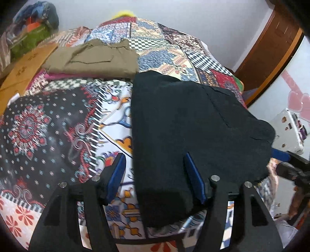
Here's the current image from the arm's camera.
Input: camera to point (170,177) distance pls
[m]
Output: 0.100 metres
Input: Find the depth of point (228,67). [m]
Output: 1.835 metres
Input: Give me the depth of point (77,45). [m]
Output: 0.257 metres
Input: Which of point (114,56) and point (80,85) is at the greater distance from the camera?
Output: point (114,56)
Input: Please compare point (90,61) and point (127,109) and say which is nearer to the camera.
Output: point (127,109)
